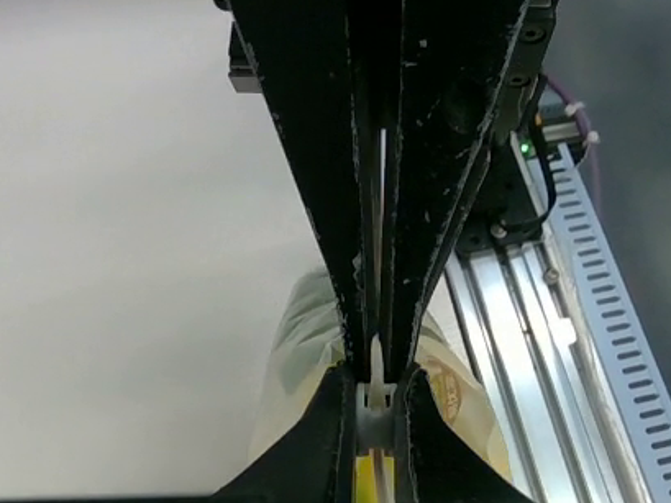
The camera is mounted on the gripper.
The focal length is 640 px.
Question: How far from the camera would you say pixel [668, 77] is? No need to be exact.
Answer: 22 in

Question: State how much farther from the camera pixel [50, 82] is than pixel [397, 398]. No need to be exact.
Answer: 18 in

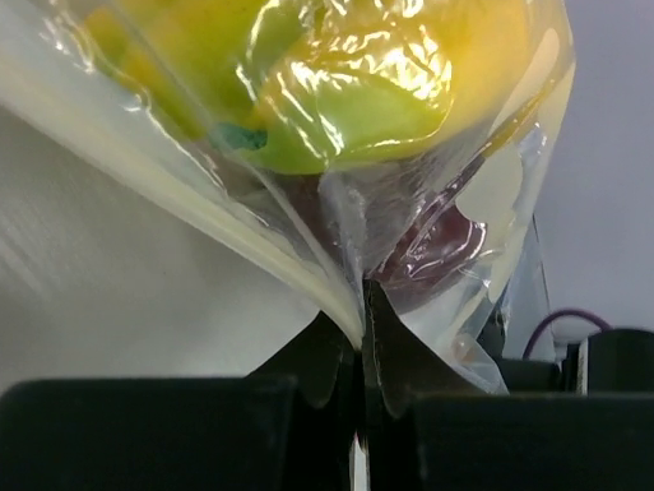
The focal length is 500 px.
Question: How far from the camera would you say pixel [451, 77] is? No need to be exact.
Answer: 4 in

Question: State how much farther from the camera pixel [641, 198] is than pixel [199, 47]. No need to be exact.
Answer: 16 in

